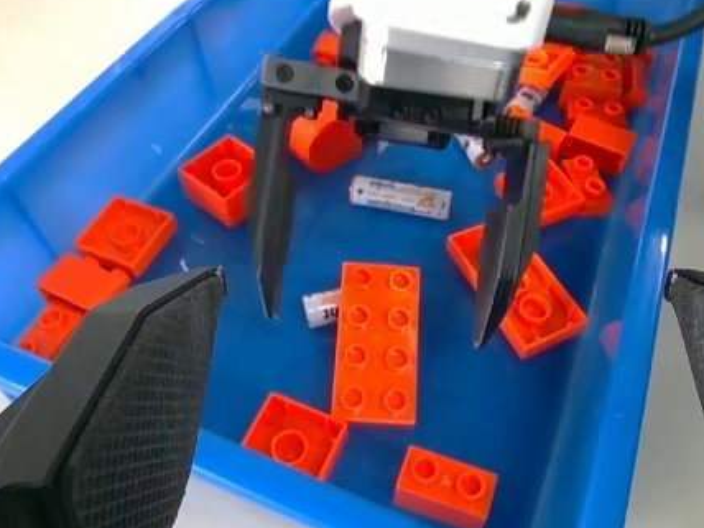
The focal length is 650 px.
Prompt: Could you tell me how far apart point (x=458, y=114) and point (x=316, y=398) really are? [cm] Leave out the unit.
Response: 11.3

Prompt: I'm wondering how far point (x=107, y=183) is from point (x=201, y=147). [cm] Leave out the unit.
Response: 5.4

Prompt: Compare point (x=97, y=428) with point (x=448, y=324): which one is closer to the camera?
Response: point (x=97, y=428)

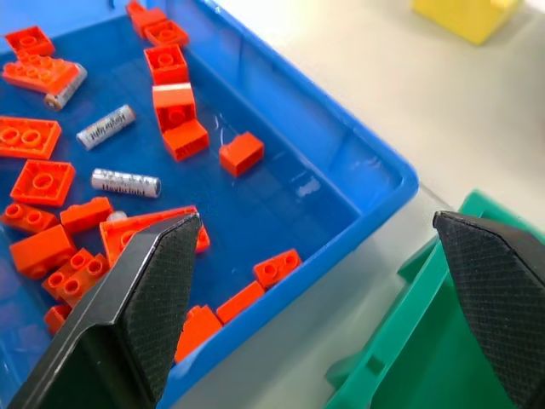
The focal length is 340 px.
Prompt: Could you tell me how far apart point (x=125, y=229) and point (x=358, y=149) really are? [cm] Leave out the unit.
Response: 15.4

Prompt: I'm wondering how far point (x=283, y=373) is from point (x=460, y=285). [cm] Leave out the unit.
Response: 13.0

Prompt: Compare point (x=477, y=17) with point (x=125, y=229): which one is closer to the camera?
Response: point (x=125, y=229)

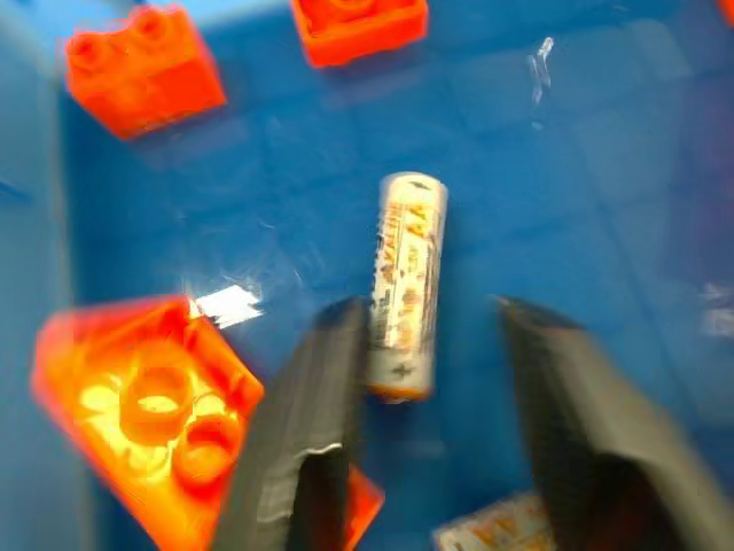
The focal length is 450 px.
Prompt: Could you tell me how far apart point (x=468, y=335) and point (x=470, y=472) really are? [cm] Leave out the unit.
Response: 3.0

Prompt: I'm wondering how far point (x=185, y=91) is from point (x=218, y=484). [cm] Leave out the unit.
Response: 9.8

Prompt: Compare point (x=185, y=91) with point (x=223, y=354): which one is closer to the camera?
Response: point (x=223, y=354)

